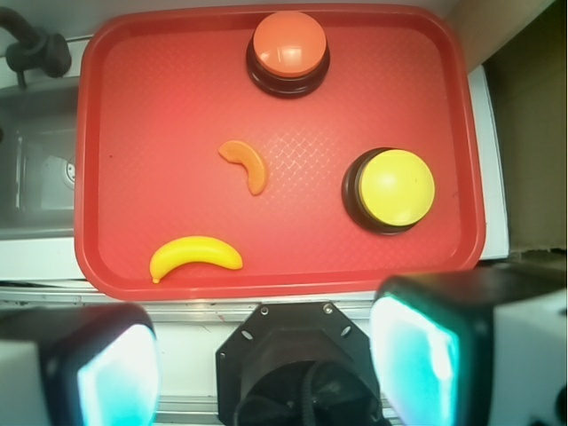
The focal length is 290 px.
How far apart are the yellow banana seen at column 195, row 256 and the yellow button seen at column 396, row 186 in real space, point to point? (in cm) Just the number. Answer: 19.8
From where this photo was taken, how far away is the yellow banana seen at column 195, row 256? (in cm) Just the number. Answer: 27.7
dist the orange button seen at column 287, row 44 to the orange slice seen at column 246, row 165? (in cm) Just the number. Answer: 12.1
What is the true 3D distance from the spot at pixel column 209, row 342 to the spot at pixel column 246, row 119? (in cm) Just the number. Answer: 23.4
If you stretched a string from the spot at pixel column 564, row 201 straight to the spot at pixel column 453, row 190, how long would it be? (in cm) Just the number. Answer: 10.2
